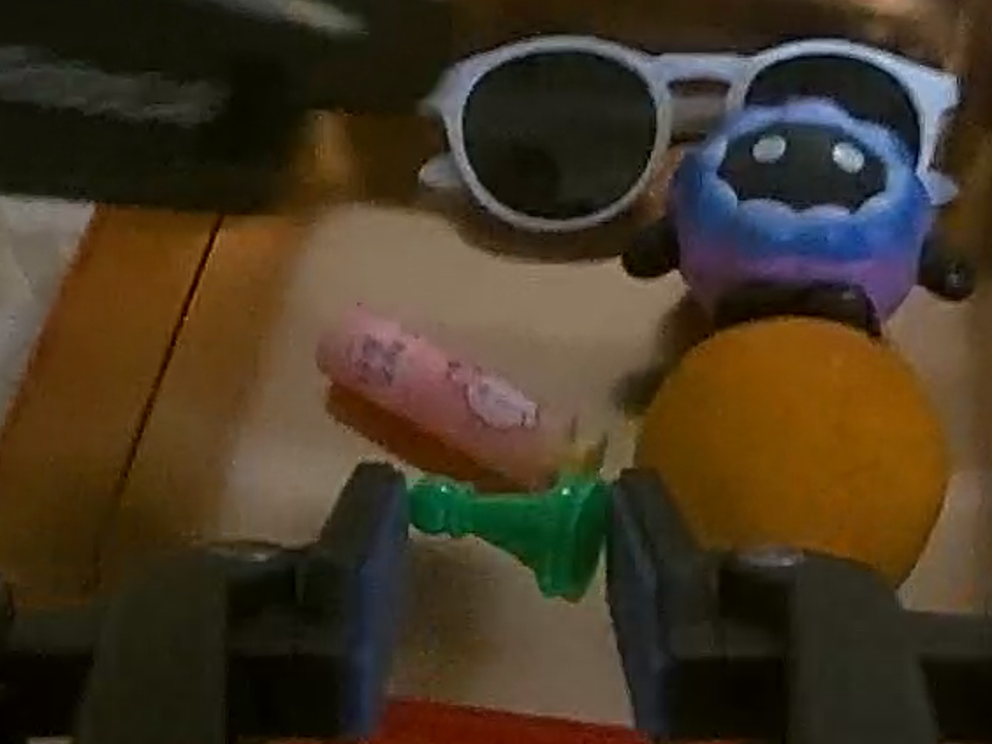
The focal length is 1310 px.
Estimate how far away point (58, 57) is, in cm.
8.8
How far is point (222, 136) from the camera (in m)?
0.105
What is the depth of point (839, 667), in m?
0.079
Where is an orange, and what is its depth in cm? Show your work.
Pixel: (788, 431)
Endpoints: (648, 411), (949, 468)
Size in pixels = √((949 - 648)² + (468 - 411)²) = 306 px
Real size ≈ 5.1 cm
Depth = focal length × real size / size in pixels = 1310 × 5.1 / 306 = 21.8 cm
